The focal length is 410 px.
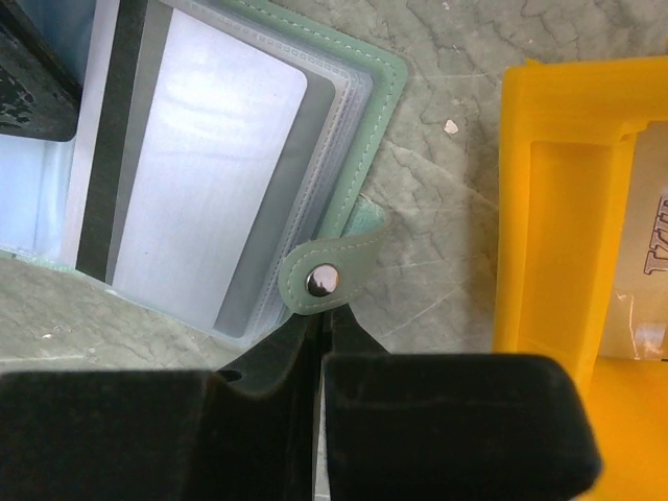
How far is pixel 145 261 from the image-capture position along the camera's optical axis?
12.6cm

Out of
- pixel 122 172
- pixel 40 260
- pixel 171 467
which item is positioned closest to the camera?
pixel 171 467

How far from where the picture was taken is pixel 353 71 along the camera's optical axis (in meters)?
0.113

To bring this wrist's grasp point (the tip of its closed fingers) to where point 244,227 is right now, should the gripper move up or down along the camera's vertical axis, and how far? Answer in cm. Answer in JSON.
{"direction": "up", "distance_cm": 2.3}

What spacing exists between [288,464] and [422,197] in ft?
0.307

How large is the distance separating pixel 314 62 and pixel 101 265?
0.298 feet

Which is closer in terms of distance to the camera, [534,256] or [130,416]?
[130,416]

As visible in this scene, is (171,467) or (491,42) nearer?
(171,467)

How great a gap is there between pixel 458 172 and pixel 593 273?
5.0cm

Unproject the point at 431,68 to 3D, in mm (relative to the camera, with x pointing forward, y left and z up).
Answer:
(117, -26, 51)

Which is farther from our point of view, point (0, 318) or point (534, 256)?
point (0, 318)

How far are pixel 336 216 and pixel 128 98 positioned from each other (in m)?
0.066

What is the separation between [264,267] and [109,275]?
0.168ft

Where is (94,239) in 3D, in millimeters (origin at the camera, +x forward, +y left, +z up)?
(125, 76, 2)

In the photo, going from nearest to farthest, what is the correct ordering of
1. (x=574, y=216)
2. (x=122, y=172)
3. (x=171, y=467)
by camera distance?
(x=171, y=467) → (x=574, y=216) → (x=122, y=172)

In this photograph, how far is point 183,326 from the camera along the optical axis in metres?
0.158

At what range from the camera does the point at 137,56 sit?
0.330 feet

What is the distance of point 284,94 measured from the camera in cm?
10.1

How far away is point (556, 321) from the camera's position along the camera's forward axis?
0.356 feet

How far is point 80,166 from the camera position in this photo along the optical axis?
11.6 cm

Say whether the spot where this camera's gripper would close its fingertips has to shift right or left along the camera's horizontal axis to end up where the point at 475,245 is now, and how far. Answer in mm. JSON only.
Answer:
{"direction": "right", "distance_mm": 49}

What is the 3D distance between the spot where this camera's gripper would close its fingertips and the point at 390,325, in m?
0.027

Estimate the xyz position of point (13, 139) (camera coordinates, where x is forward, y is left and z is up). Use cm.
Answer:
(12.1, 9.8, 3.2)

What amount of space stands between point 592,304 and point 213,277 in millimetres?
105

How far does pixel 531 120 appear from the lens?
0.089 m

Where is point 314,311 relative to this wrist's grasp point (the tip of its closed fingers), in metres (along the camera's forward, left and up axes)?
(-0.032, 0.005, -0.001)

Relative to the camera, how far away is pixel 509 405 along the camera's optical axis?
0.104 feet
